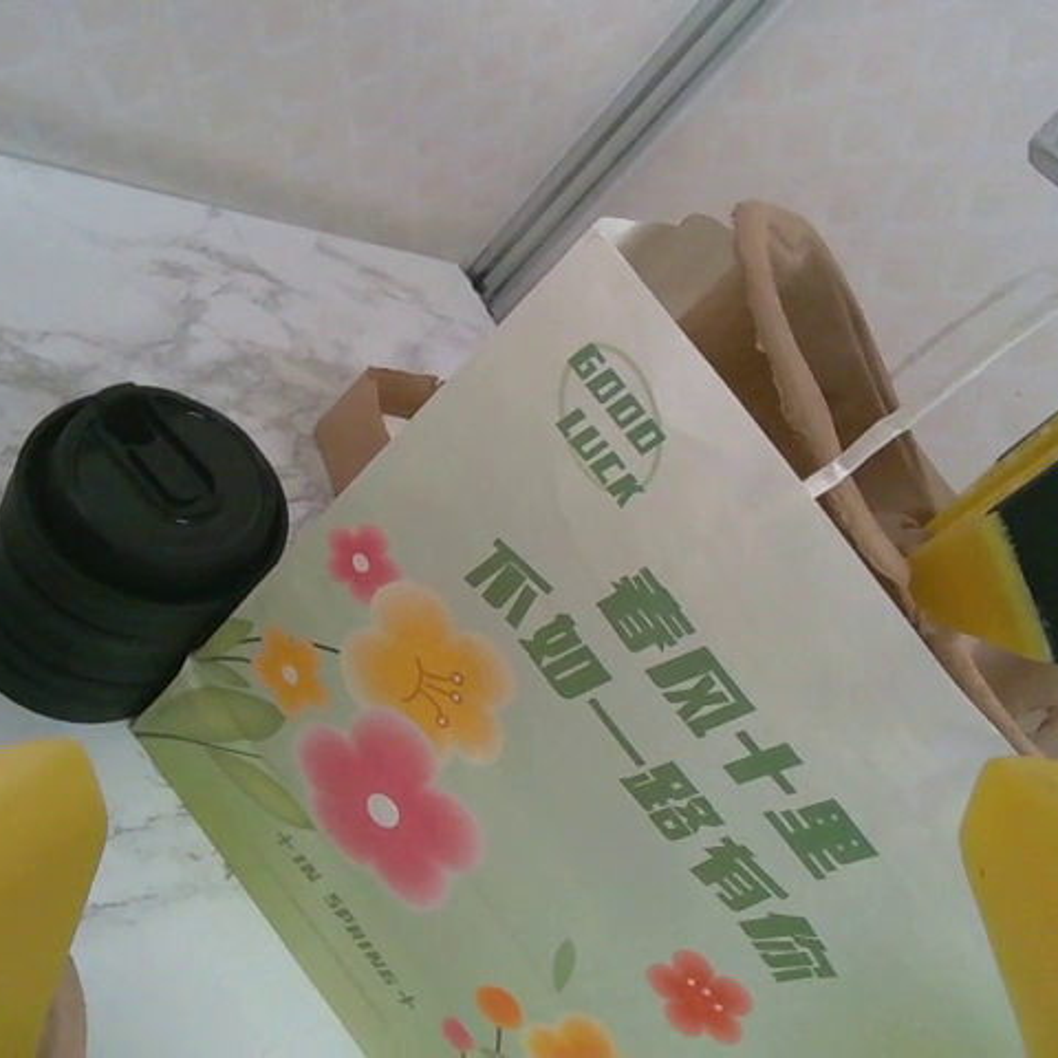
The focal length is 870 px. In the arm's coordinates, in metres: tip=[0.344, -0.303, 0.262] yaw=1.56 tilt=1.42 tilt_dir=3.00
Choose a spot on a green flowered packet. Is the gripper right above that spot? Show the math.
Green flowered packet: pixel (569, 748)
Where the gripper would land: below the image
Offset right in the image ≈ 0.076 m
Offset up in the image ≈ 0.081 m
Image right, in the arm's axes = (cos(yaw), sin(yaw)) = (cos(1.56), sin(1.56)) = (0.011, 1.000)
Image up, in the arm's axes = (-sin(yaw), cos(yaw)) = (-1.000, 0.011)
Move = offset right * image right + offset up * image up = 0.076 * (0.011, 1.000) + 0.081 * (-1.000, 0.011) = (-0.080, 0.077) m
New position = tip + move = (0.344, -0.303) + (-0.080, 0.077) = (0.264, -0.226) m
Length of the move = sqrt((-0.080)^2 + 0.077^2) = 0.111 m
Lined up (within 0.02 m)? 0.111 >= 0.02, so no
